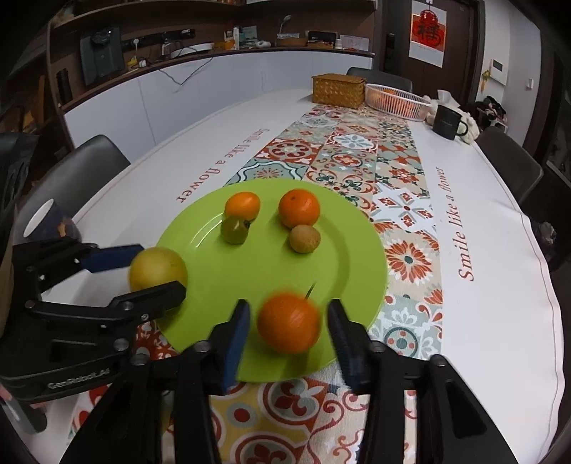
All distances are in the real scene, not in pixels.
Prompt: Judging from the image, how far is pixel (x=317, y=117) from pixel (x=281, y=402)? Roughly is fine.
Response: 57 centimeters.

Prompt: Judging from the image, how far is pixel (x=203, y=116) from pixel (x=313, y=396)? Roughly is fine.
Response: 139 centimeters.

Prompt: Judging from the image, how far is pixel (x=144, y=301) from pixel (x=211, y=111)? Roughly is fine.
Response: 139 centimeters.

Prompt: Estimate the camera's range to pixel (x=203, y=116). Roughly is fine.
Response: 107 centimeters.

